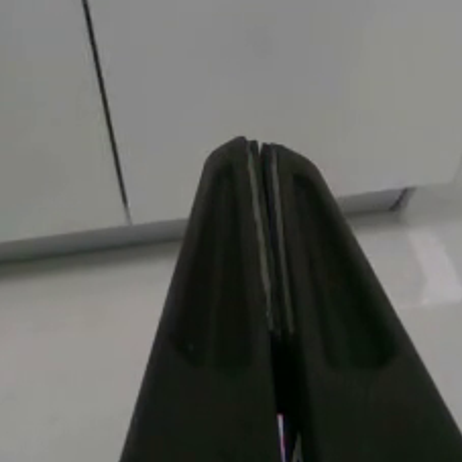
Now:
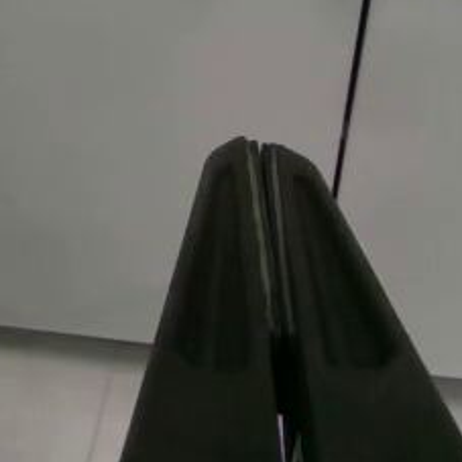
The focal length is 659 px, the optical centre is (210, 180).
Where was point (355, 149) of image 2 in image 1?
out of view
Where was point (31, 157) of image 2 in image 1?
out of view
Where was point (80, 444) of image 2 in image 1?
out of view
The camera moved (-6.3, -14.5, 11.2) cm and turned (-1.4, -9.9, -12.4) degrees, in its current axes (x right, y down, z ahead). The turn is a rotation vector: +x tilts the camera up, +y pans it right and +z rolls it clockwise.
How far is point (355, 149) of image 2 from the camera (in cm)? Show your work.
In image 1: out of view, so can't triangulate
Depth by eye ≈ 38.3 cm
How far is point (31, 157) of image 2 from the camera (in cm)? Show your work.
In image 1: out of view, so can't triangulate
Depth by eye ≈ 43.1 cm
